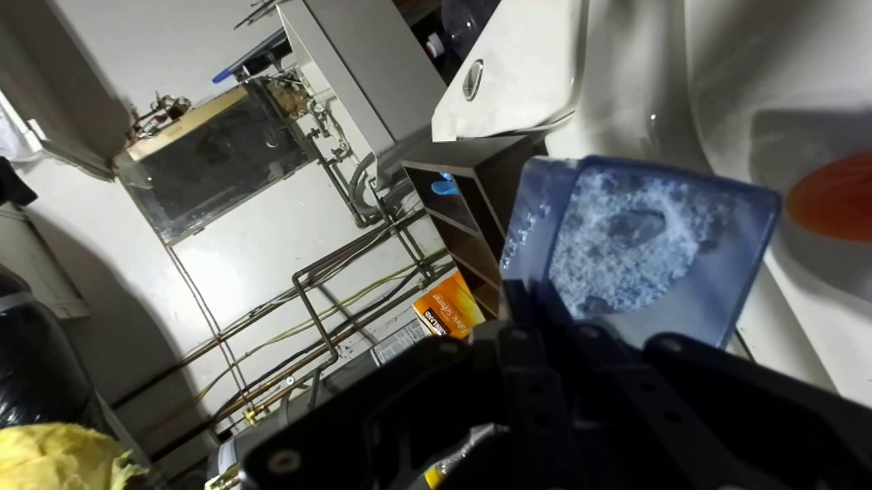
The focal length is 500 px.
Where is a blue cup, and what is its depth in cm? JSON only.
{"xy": [712, 283], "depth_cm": 14.8}
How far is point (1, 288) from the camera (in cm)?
191.1
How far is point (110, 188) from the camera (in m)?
2.77
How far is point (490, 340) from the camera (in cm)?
13.4
